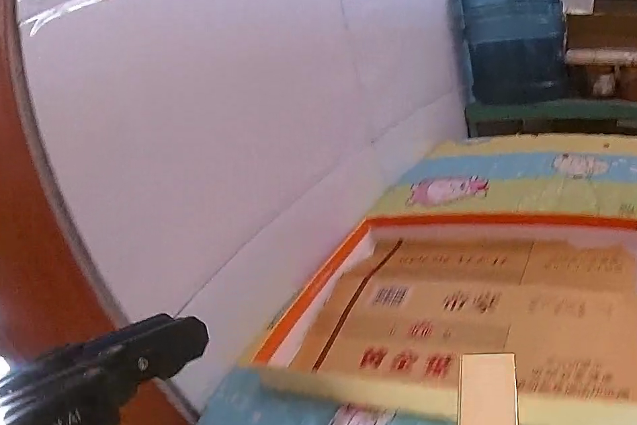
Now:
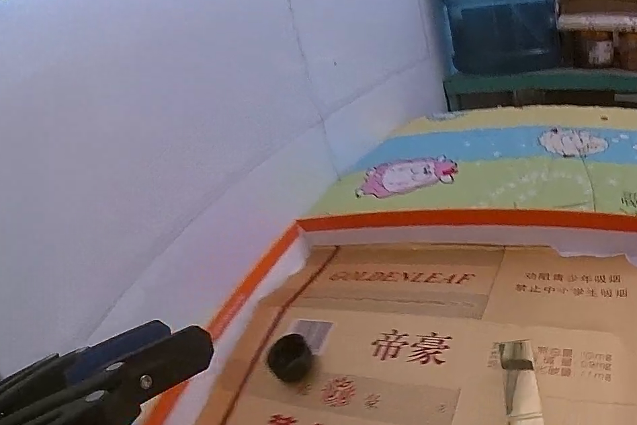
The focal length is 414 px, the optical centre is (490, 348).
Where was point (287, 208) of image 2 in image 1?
[350, 212]
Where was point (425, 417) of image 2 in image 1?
[487, 344]
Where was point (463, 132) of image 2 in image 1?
[490, 156]
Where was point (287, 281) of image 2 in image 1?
[364, 262]
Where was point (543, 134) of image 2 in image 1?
[556, 158]
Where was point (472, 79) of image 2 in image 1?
[490, 108]
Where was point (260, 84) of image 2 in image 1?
[329, 107]
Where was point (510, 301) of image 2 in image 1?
[539, 275]
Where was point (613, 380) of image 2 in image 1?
[612, 321]
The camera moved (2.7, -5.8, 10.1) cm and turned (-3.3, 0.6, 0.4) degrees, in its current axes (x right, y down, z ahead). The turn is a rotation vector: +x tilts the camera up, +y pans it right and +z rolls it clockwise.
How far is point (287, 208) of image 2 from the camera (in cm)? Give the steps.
In image 1: (350, 212)
Lens distortion: too large to triangulate
Depth ≈ 40.5 cm
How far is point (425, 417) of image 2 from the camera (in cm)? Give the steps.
In image 1: (487, 344)
Lens distortion: small
With the camera's turn undone = (487, 344) rotated by (3.3, -0.6, -0.4) degrees = (483, 320)
Disparity in y = 320 − 417 = -97 px
Pixels from centre = 320 − 348 = -28 px
Depth = (focal length × move down − pixels from centre × move ahead) / disparity = (414 × (-5.8) − (-28) × 10.1) / (-97) = (-2401.2 − (-282.8)) / (-97) = -2118.4 / (-97) = 21.8 cm
